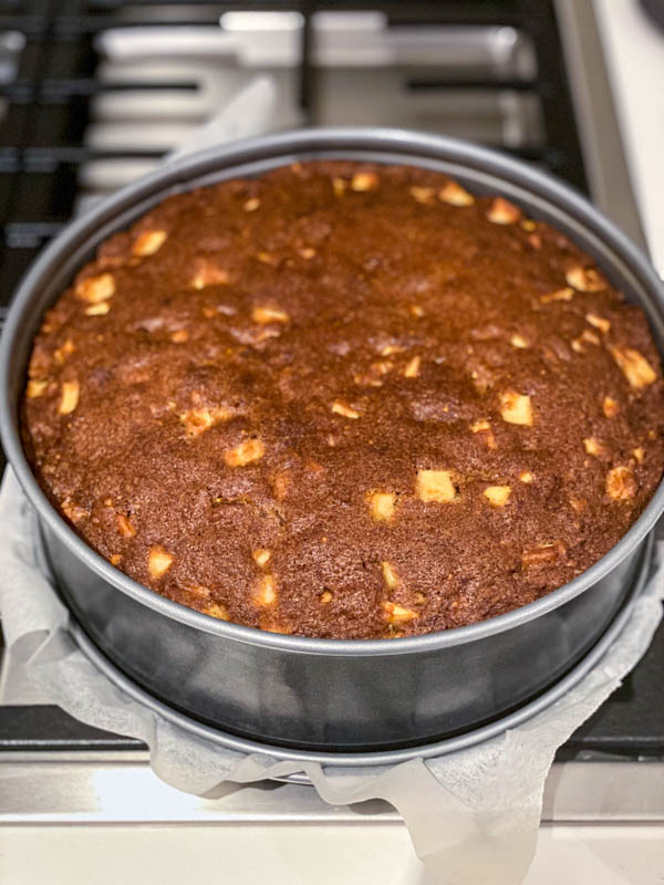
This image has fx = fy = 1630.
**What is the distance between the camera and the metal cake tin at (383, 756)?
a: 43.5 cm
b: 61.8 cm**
b

